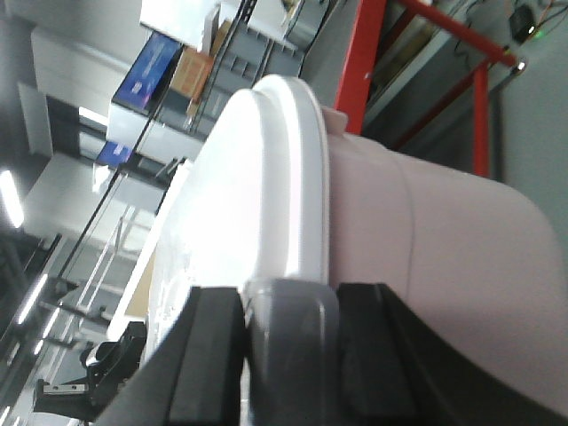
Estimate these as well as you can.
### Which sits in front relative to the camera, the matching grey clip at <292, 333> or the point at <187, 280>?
Closer: the matching grey clip at <292, 333>

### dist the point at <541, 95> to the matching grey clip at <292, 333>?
Estimated: 150.8 centimetres.

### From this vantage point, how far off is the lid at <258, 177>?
It's 14.0 centimetres away.

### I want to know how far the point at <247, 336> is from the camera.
Roughly 10.4 centimetres.

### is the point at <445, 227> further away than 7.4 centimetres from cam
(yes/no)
yes

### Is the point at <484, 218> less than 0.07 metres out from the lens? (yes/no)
no

